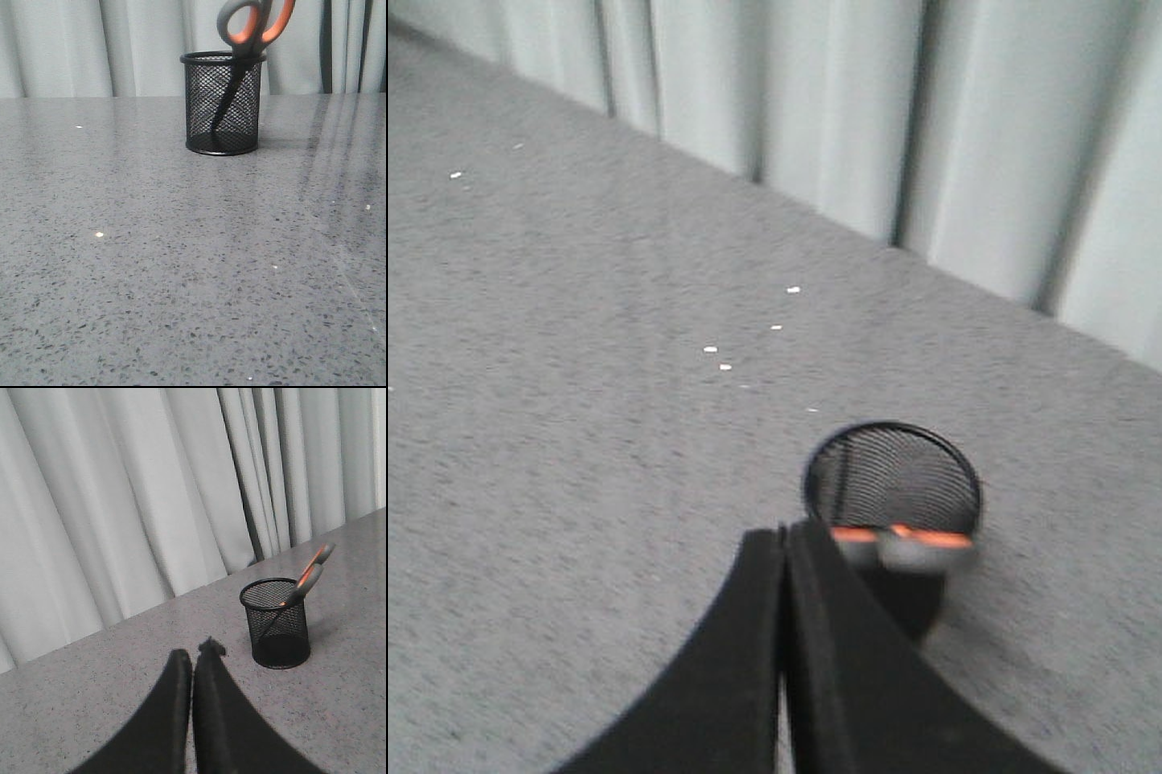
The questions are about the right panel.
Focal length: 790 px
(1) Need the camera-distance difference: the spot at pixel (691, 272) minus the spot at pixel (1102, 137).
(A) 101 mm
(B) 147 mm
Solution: A
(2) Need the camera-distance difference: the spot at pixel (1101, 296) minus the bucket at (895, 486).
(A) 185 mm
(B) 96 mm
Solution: A
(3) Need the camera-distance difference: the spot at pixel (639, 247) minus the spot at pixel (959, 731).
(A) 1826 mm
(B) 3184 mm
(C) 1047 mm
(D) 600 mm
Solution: D
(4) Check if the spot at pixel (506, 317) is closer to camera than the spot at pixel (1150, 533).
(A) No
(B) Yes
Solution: A
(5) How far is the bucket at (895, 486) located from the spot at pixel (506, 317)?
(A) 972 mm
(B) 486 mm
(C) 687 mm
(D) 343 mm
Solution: D
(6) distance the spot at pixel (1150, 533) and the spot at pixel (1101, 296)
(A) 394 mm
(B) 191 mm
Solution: B
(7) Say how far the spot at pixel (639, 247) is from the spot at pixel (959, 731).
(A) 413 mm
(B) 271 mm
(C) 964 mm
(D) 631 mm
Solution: D
